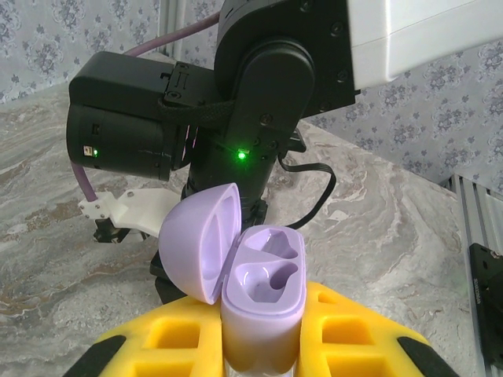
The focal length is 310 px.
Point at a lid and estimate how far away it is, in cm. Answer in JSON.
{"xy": [200, 231], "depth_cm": 7.1}
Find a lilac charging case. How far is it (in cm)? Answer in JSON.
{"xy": [254, 269], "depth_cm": 7.8}
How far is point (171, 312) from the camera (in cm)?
7.0
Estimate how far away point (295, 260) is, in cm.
8.0
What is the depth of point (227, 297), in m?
0.069
